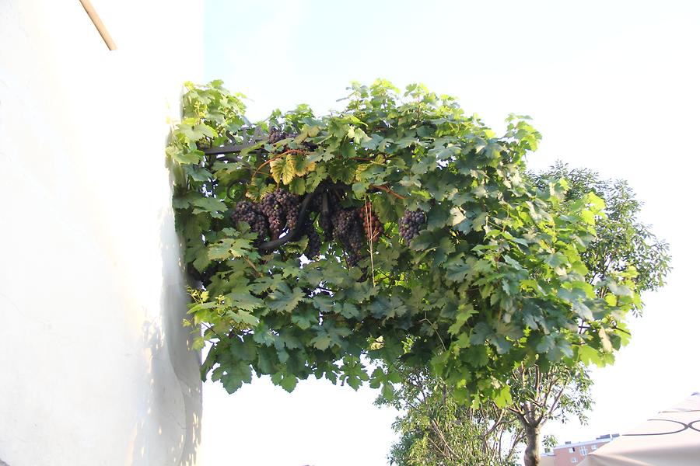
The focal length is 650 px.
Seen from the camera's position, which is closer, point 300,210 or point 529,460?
point 300,210

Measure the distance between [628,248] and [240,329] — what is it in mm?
6659

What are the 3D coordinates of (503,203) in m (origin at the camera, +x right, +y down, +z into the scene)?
(0.57, -0.11, 2.40)

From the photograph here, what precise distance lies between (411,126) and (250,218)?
0.75 metres

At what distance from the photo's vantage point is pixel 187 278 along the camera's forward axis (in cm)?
263

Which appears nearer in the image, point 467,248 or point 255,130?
point 467,248

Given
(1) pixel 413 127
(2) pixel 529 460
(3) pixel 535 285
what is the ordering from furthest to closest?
(2) pixel 529 460 → (1) pixel 413 127 → (3) pixel 535 285

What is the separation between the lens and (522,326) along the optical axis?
2205 millimetres

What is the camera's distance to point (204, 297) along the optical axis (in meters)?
2.31

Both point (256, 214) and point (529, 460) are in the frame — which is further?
point (529, 460)

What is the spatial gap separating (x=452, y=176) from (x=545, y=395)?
612cm

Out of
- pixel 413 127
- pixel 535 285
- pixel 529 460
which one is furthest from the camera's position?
pixel 529 460

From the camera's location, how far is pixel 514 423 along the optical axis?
375 inches

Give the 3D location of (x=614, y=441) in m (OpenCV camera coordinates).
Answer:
(1.14, 0.90, 2.79)

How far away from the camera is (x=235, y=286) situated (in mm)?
2467

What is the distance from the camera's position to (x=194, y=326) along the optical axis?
8.62 ft

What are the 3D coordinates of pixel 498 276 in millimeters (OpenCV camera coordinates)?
(492, 143, 2143)

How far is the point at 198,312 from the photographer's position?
2.27m

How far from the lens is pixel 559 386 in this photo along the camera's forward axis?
8312 millimetres

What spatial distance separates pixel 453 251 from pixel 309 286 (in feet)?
1.86

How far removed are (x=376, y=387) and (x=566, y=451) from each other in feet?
147

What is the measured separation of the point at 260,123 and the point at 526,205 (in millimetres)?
1194

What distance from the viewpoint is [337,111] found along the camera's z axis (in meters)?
2.72
